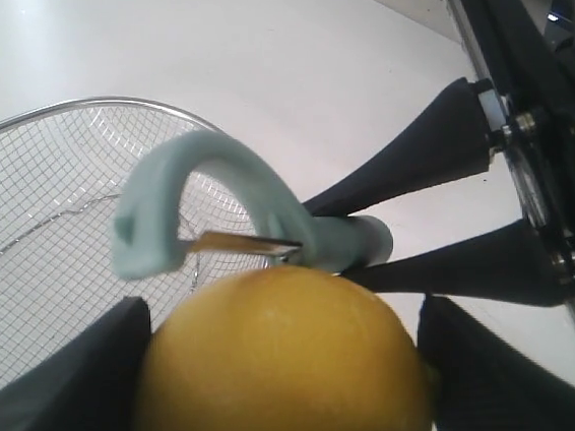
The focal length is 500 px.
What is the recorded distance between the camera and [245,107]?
48.4cm

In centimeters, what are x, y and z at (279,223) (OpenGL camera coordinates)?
(-0.2, -0.2, -13.5)

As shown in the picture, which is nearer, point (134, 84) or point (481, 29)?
point (481, 29)

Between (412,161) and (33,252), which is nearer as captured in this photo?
(412,161)

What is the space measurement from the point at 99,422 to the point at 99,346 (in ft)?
0.042

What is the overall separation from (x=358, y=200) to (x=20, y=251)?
10.69 inches

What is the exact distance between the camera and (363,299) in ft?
0.346

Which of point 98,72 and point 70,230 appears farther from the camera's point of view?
point 98,72

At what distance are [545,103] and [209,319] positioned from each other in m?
0.101

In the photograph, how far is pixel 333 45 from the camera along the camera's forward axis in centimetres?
58.3

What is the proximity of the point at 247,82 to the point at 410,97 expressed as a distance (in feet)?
0.612

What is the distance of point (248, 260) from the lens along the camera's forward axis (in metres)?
0.339

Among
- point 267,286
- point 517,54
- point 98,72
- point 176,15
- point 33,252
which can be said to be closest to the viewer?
point 267,286

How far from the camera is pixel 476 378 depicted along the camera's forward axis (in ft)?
0.299

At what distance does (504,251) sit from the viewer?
14.7cm

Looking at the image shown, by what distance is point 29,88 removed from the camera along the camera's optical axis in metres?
0.435

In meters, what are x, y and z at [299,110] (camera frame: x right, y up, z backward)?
(0.012, 0.106, -0.500)

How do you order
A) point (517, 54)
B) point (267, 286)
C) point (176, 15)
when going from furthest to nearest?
point (176, 15)
point (517, 54)
point (267, 286)

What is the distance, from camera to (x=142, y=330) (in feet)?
0.363

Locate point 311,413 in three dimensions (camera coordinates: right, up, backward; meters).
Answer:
(0.004, -0.033, -0.087)

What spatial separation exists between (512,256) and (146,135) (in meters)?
0.286

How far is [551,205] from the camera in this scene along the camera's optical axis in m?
0.137

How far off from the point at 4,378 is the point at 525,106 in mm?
304
